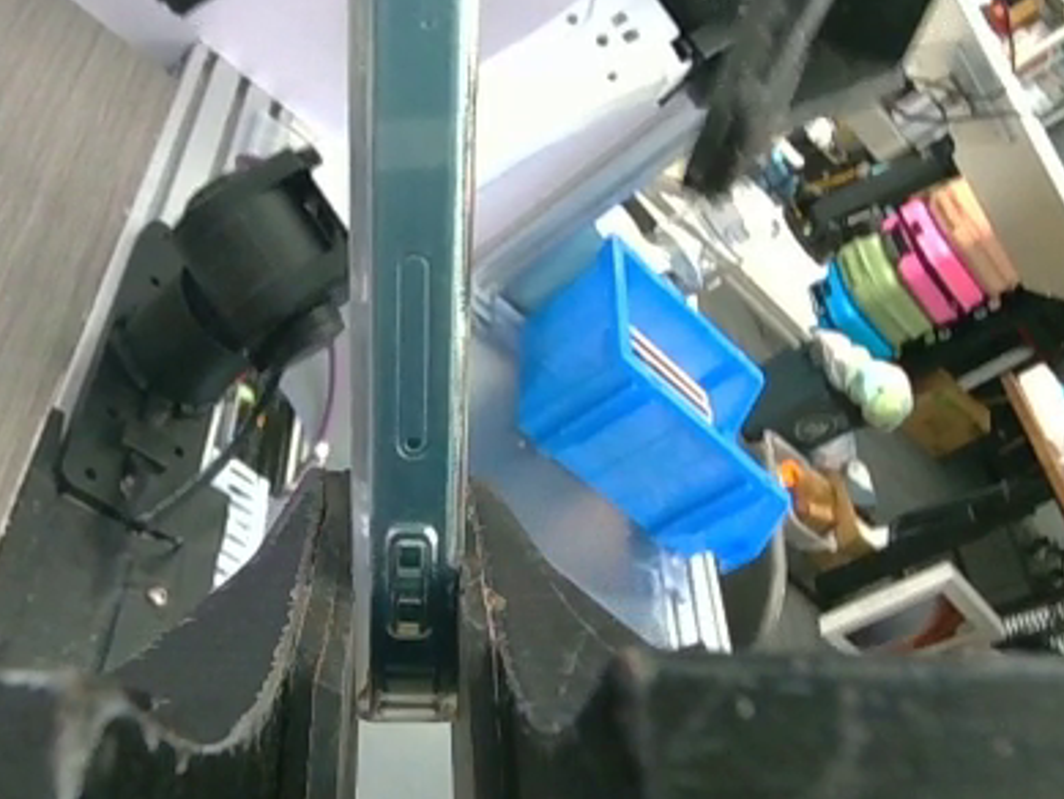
Can you estimate how wide the blue box near <635, 392> actually is, in millimetres? 252 millimeters.
If I'm looking through this camera, how far away is the blue box near <635, 392>, in millimetres? 769 millimeters.
